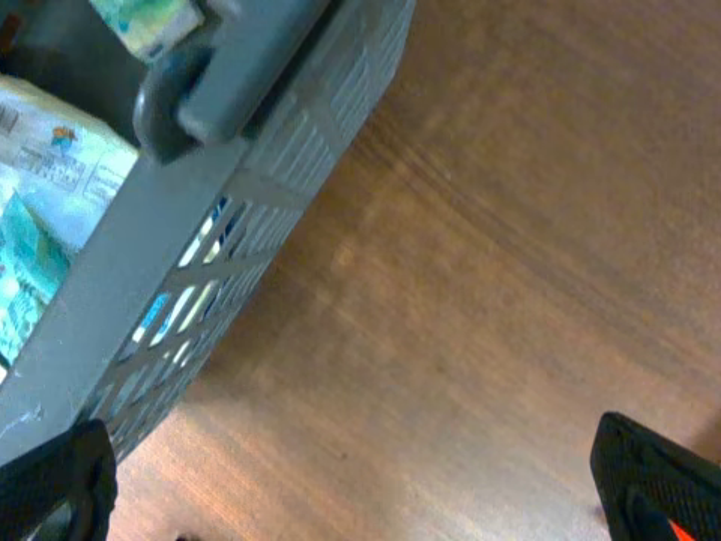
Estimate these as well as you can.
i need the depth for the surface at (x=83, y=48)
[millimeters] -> 331 mm, roughly.
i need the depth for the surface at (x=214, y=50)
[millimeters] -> 115 mm, roughly.
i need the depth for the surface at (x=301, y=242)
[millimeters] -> 361 mm, roughly.
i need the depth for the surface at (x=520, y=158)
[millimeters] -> 345 mm, roughly.
